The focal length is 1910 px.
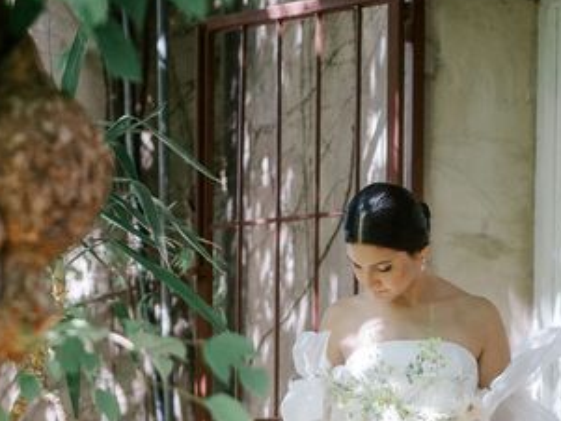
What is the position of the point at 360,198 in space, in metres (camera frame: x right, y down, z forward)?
(0.18, -0.03, 4.37)

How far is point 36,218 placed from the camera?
201 centimetres

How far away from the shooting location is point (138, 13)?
1.93m

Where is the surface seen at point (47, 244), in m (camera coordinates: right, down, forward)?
(-0.25, 0.04, 2.03)

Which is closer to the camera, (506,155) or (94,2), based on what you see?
(94,2)

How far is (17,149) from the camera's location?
79.3 inches

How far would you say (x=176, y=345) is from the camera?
1.92 meters

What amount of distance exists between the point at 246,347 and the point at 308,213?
14.7 feet

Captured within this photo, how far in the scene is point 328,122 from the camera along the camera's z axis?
20.7 feet

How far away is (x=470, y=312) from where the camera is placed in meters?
4.44

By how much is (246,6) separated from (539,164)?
1523mm

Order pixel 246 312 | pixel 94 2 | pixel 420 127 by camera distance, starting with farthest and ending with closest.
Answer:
pixel 246 312
pixel 420 127
pixel 94 2

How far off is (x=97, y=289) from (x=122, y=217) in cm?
247

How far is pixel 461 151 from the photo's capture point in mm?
5714

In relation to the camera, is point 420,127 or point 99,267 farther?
point 99,267

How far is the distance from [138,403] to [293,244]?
3.07 feet

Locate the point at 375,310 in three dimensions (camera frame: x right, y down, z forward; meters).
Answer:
(0.22, 0.24, 4.51)

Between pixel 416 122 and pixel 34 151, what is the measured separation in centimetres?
364

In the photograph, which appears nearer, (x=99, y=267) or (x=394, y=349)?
(x=394, y=349)

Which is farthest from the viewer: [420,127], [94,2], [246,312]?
[246,312]

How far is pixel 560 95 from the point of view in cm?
564

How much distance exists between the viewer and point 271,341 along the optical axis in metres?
6.51

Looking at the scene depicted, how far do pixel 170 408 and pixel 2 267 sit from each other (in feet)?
15.6
